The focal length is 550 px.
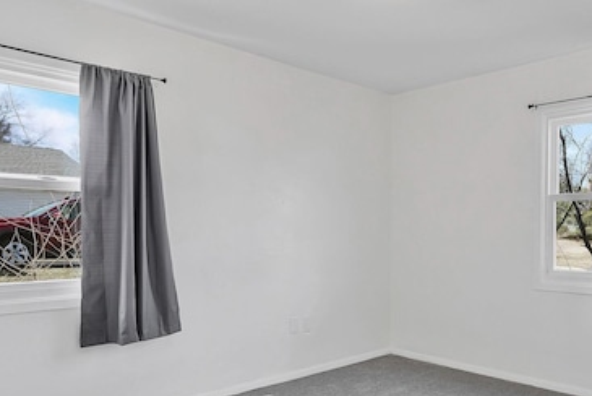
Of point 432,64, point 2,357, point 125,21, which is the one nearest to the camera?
point 2,357

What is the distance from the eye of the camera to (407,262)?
16.1ft

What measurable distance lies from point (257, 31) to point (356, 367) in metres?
2.75

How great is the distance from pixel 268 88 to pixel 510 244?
2.20 metres

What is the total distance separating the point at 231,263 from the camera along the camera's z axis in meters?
3.90

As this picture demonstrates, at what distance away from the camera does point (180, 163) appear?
366 cm

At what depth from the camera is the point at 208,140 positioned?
3.82 meters

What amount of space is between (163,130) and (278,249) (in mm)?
1251

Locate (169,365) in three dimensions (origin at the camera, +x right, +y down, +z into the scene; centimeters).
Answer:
(-80, 108, 355)

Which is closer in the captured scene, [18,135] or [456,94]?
[18,135]

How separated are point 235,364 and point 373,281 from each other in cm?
159

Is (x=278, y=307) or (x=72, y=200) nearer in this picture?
(x=72, y=200)

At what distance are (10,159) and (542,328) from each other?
365cm

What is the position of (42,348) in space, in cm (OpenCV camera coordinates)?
(-137, 82, 305)

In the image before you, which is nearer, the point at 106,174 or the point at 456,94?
the point at 106,174

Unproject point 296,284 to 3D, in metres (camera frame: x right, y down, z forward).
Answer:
(0.01, 0.69, 4.31)

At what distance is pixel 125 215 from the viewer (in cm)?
323

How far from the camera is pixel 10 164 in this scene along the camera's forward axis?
3.09 m

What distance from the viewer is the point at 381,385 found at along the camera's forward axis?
3964 mm

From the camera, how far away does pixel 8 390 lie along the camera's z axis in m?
2.93

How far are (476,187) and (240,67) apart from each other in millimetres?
2078

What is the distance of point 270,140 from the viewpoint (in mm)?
4188

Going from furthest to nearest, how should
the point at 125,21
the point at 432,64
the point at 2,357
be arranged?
1. the point at 432,64
2. the point at 125,21
3. the point at 2,357
